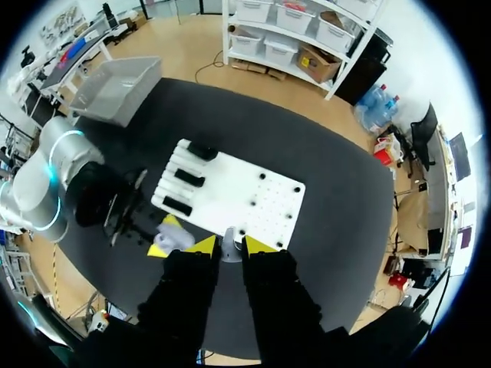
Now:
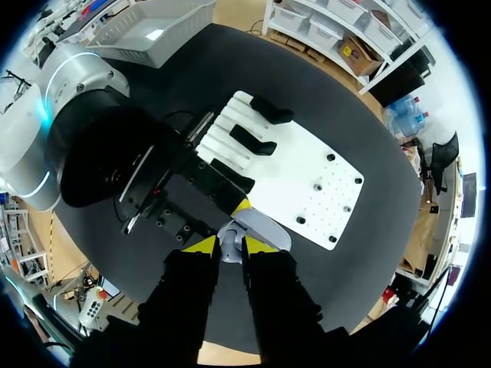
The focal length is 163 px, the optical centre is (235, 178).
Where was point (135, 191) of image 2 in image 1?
[111, 220]
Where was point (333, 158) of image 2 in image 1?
[264, 176]
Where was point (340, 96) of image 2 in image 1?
[273, 118]
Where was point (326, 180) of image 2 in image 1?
[262, 196]
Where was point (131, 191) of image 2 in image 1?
[109, 220]
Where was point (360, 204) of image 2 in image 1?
[305, 209]
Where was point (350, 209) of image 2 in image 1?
[292, 216]
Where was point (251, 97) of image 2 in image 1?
[189, 143]
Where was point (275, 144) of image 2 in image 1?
[203, 178]
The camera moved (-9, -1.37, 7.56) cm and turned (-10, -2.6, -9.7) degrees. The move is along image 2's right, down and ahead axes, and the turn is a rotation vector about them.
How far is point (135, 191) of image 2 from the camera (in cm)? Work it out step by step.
Same point in image 1: (111, 220)
Lens distortion: too large to triangulate
Estimated depth ≈ 10.7 cm
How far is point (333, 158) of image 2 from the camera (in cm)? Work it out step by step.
Same point in image 1: (264, 176)
Lens distortion: too large to triangulate
Estimated depth ≈ 23.9 cm
